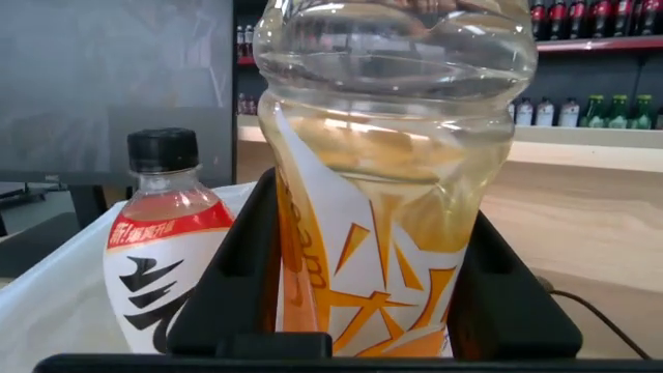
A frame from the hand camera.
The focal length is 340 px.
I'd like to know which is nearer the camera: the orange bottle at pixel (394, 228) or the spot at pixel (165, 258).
The orange bottle
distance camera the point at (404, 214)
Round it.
Roughly 3 inches
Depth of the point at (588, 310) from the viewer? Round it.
Roughly 14 inches
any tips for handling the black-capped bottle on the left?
Grip it gently around the body and keep it upright so the thin plastic doesn't get crushed or tip over.
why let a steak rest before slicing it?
Resting helps the meat hold on to its juices so less runs out when you cut it.
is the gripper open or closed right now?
Partly open, around a bottle
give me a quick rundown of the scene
A clear plastic bottle with an orange and white label is up close between the black gripper fingers. To its left is a smaller bottle with a black cap and a red and white label on a white surface. Behind them are a big grey panel and shelves lined with drink bottles.
